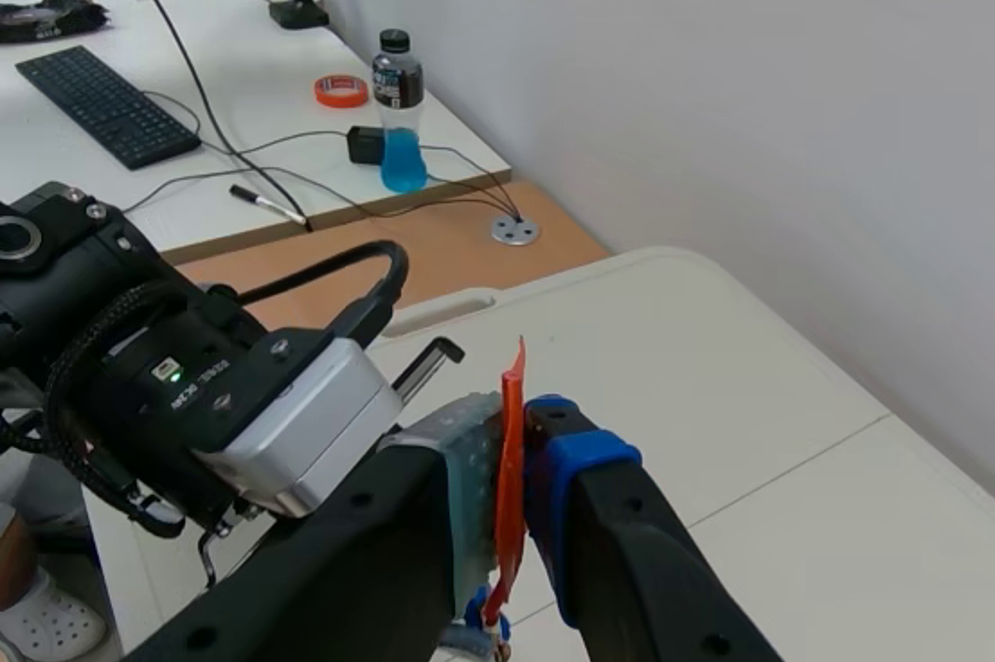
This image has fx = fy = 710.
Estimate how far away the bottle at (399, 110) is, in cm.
99.5
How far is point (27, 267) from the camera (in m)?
0.209
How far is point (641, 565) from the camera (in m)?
0.078
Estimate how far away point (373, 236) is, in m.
1.010
